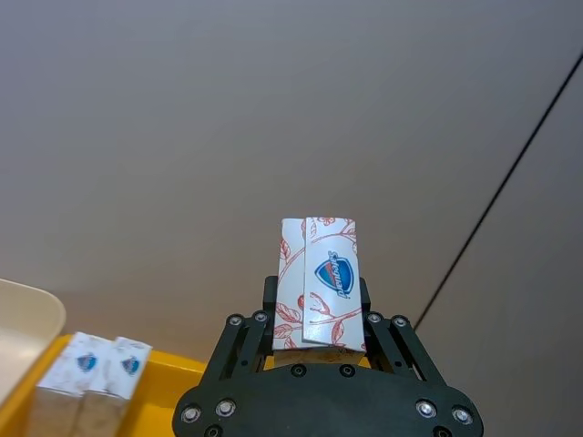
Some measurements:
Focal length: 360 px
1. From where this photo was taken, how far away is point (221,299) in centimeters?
39 centimeters
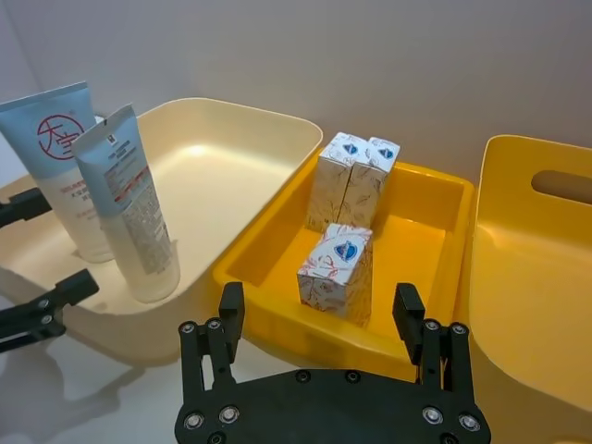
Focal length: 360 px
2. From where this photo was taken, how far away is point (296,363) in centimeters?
31 centimeters
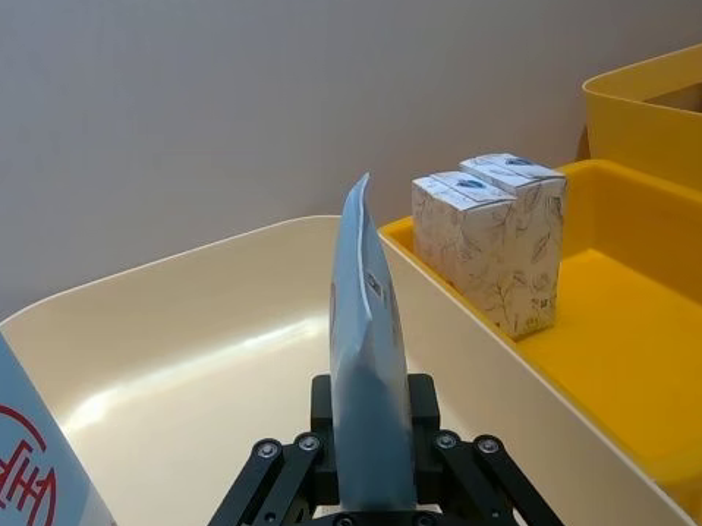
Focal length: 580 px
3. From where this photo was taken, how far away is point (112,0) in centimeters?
32 centimeters
